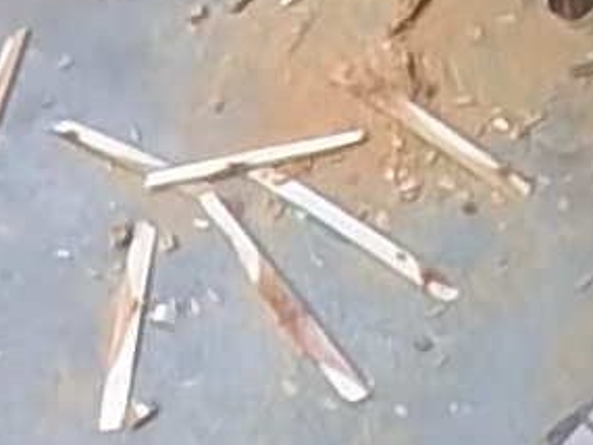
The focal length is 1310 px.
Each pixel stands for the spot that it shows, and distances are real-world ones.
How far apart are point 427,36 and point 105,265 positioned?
0.43 meters

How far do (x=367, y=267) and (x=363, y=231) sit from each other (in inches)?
1.63

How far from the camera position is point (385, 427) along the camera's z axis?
3.672ft

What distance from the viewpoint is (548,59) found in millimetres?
1368

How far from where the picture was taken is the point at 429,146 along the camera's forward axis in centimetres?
130.0

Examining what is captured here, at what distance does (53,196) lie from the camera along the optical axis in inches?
51.83

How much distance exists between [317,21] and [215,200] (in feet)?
0.89

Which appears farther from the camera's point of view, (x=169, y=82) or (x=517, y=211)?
(x=169, y=82)

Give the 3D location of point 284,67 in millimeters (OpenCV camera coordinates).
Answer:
(-13, -166, 1400)

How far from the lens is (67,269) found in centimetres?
125.1

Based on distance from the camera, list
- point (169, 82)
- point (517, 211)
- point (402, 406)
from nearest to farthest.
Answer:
point (402, 406) → point (517, 211) → point (169, 82)

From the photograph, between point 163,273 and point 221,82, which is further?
point 221,82

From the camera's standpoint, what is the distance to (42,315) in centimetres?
121.9

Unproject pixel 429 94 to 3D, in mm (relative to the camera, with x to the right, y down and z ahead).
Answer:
(137, -132, 1349)

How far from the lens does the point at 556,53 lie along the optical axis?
4.503ft

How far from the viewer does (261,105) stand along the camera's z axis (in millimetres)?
1372

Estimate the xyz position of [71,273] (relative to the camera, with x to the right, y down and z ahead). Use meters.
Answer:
(-0.212, 0.048, 1.247)

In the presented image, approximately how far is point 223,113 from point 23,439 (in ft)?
1.37

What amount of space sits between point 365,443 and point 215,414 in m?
0.13

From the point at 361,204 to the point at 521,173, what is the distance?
0.528 feet

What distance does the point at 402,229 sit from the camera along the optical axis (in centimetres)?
124.6

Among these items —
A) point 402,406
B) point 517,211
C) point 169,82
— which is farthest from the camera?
point 169,82

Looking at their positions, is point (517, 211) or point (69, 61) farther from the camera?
point (69, 61)
